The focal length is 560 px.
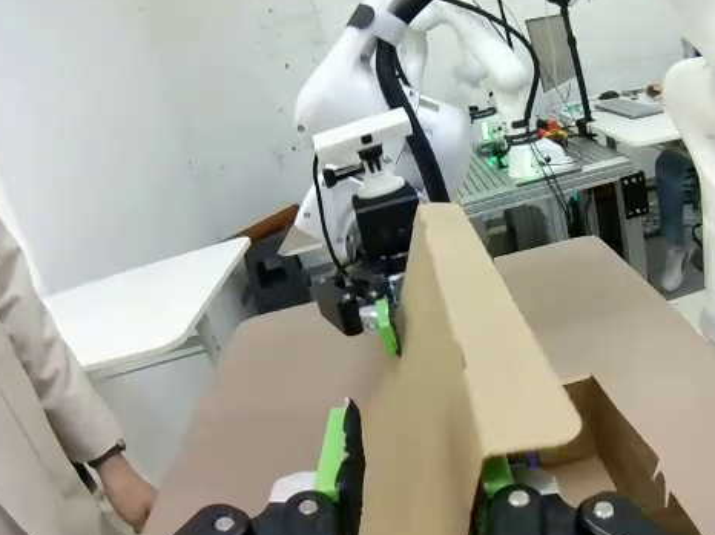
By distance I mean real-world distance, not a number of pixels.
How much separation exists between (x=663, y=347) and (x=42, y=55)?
2.197 meters

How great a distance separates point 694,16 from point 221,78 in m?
2.929

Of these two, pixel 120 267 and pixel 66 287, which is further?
pixel 120 267

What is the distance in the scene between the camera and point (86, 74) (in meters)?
2.132

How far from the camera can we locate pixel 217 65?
302.2 centimetres

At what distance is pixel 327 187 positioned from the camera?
0.458m

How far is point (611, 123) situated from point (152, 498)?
205.8 cm

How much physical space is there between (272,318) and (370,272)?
485 mm

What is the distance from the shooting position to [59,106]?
1.907 m

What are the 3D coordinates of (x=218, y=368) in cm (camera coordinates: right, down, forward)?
(-19.6, 14.2, 75.9)

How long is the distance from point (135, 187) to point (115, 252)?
42.3cm

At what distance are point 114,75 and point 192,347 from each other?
179.3cm

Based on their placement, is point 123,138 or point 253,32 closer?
point 123,138

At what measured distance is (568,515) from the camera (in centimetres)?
9.9

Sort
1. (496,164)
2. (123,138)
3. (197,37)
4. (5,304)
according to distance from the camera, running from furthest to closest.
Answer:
(197,37)
(123,138)
(496,164)
(5,304)

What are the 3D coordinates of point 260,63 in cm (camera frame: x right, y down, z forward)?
(-56.6, -117.7, 304.0)

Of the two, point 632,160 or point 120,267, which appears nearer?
point 632,160

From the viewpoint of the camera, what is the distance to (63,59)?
196.2cm

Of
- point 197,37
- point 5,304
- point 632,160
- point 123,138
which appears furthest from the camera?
point 197,37

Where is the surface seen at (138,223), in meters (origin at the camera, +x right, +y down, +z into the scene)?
(-1.002, -0.204, 2.417)

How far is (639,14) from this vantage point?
2.937 meters

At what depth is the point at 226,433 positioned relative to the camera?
60.4 cm

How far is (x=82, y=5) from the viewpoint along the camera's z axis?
212.9cm
